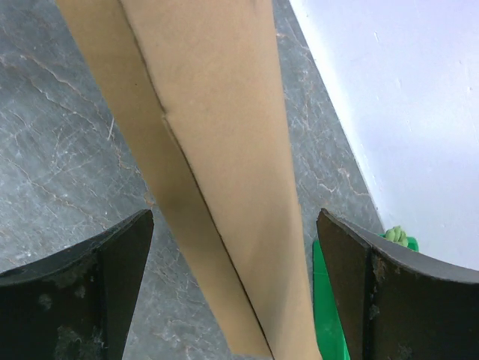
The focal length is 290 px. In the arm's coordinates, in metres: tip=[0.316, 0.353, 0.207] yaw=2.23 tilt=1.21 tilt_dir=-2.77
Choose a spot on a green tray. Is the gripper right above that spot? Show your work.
Green tray: pixel (330, 335)
Spot straight below the gripper: (124, 234)
Error right in the image: about 0.279 m
Error up in the image: about -0.134 m
Image right, in the arm's axes = (cos(yaw), sin(yaw)) = (cos(2.23), sin(2.23)) = (-0.612, 0.790)
Image up, in the arm's axes = (-sin(yaw), cos(yaw)) = (-0.790, -0.612)
Move = error right * image right + error up * image up = 0.279 * (-0.612, 0.790) + (-0.134) * (-0.790, -0.612) = (-0.065, 0.302) m
Goal = tip + move = (0.316, 0.353) + (-0.065, 0.302) = (0.251, 0.655) m
Length of the move = sqrt((-0.065)^2 + 0.302^2) = 0.309 m
Lined up (within 0.02 m)? 0.309 >= 0.02, so no
